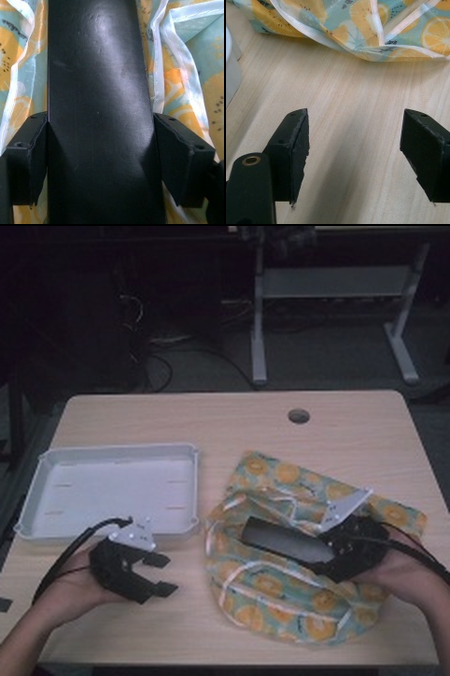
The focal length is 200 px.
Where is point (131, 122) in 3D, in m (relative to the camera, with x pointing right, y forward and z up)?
(0.008, 0.092, -0.005)

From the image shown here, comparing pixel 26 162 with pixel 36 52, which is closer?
pixel 26 162

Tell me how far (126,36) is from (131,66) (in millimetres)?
17

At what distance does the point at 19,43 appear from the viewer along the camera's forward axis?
137mm

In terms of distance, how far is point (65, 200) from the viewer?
0.079 metres

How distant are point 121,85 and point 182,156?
4.0cm

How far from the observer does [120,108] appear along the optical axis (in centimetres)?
9.3

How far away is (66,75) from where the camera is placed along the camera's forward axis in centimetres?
9.4

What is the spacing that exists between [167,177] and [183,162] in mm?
13

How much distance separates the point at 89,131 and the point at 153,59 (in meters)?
0.070

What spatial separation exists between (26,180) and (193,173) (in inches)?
2.23

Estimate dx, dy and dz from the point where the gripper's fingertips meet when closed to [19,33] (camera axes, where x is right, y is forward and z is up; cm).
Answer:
(-5.7, 2.6, 6.4)

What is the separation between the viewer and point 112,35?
0.340 ft

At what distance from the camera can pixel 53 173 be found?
8.1cm

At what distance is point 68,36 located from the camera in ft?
0.330

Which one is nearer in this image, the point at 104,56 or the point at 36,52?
the point at 104,56

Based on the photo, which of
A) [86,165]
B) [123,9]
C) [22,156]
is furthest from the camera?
[123,9]

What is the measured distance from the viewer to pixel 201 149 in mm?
72

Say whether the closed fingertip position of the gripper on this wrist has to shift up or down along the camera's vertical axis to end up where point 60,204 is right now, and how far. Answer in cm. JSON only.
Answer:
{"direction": "down", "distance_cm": 3.0}

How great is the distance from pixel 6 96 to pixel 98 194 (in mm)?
88

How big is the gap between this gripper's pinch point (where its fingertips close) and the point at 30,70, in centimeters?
6.0

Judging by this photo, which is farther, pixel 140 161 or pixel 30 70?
pixel 30 70

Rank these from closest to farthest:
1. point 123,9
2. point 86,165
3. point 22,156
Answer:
point 22,156 → point 86,165 → point 123,9

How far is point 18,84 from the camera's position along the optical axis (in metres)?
0.126

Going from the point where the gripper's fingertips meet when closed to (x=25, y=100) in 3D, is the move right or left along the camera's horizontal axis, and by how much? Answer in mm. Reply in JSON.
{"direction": "left", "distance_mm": 47}

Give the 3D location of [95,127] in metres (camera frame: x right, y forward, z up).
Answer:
(-0.007, 0.089, -0.007)

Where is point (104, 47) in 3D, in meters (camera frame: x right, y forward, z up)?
(-0.004, 0.100, 0.032)
